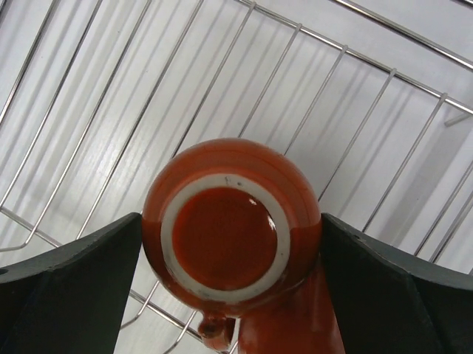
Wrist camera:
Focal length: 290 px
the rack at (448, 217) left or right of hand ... right
